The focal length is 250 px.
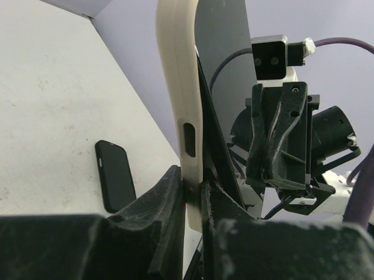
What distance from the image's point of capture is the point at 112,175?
48.0 centimetres

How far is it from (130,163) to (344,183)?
16.48 inches

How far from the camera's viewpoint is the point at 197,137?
105mm

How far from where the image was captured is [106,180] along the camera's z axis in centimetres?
46.3

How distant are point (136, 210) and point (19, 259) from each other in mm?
52

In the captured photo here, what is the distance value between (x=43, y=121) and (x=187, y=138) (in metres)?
0.407

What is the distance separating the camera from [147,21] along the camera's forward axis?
793 millimetres

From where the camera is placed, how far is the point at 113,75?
72.5cm

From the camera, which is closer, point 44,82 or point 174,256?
point 174,256

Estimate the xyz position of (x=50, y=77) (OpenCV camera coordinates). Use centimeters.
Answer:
(-26.5, -12.2, 50.6)

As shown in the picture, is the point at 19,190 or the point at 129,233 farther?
the point at 19,190

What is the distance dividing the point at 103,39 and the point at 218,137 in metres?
0.841

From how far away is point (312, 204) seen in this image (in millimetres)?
341

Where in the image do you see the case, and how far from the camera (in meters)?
(180, 87), 0.094 meters

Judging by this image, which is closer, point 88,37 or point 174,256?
point 174,256

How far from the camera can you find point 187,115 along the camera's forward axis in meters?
0.101

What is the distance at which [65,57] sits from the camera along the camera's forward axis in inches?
22.88

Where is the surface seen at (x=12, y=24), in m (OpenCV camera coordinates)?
(-0.331, -0.219, 0.498)
